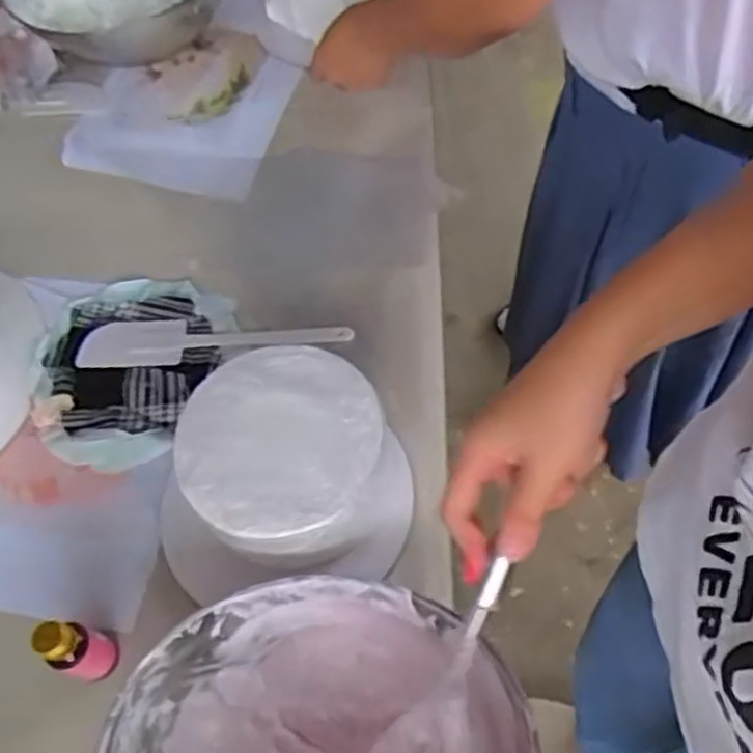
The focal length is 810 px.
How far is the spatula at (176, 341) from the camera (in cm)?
70.7
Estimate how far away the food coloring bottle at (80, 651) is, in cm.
54.6
